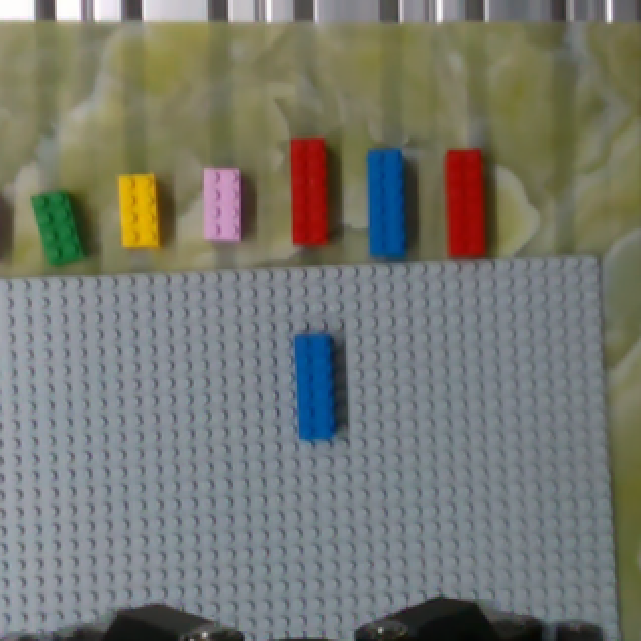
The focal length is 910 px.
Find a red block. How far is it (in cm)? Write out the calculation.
Location: (466, 193)
Endpoints: (463, 150), (467, 255)
Size in pixels = √((467 - 463)² + (255 - 150)²) = 105 px
Real size ≈ 4.7 cm
Depth = focal length · real size / size in pixels = 910 · 4.7 / 105 = 40.7 cm
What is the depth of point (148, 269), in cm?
41.5
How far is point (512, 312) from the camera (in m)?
0.41
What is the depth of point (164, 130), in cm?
41.4
